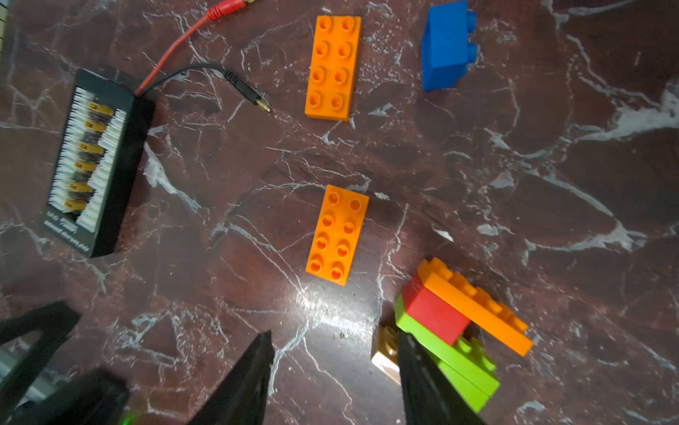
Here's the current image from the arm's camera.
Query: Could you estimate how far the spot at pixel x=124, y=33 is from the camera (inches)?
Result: Its depth is about 8.5 inches.
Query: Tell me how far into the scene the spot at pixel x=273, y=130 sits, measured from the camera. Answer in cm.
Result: Roughly 19.1 centimeters.
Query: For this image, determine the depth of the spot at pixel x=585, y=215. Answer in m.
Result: It's 0.150 meters away.
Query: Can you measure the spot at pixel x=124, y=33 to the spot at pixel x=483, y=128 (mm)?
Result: Just about 311 millimeters.
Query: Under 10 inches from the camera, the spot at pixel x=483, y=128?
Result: Yes
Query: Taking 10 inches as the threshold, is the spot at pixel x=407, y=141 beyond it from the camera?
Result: No
